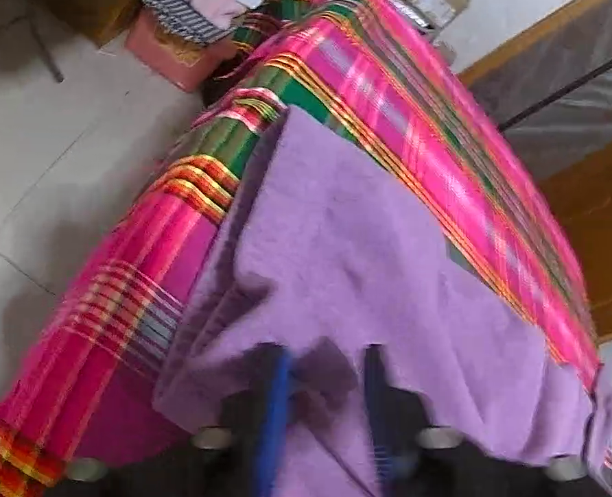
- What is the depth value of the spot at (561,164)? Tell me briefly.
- I'd estimate 184.0cm.
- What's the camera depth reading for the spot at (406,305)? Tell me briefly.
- It's 18.4cm away.
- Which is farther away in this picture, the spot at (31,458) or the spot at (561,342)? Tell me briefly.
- That would be the spot at (561,342).
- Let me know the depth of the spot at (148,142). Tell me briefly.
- About 103.1cm from the camera.
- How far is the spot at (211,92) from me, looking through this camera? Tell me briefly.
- The depth is 120.4cm.
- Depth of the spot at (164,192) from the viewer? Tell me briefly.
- That's 17.5cm.
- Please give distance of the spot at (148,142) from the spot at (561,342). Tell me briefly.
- roughly 101.9cm
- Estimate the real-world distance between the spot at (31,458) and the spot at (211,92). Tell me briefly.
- About 125.0cm.
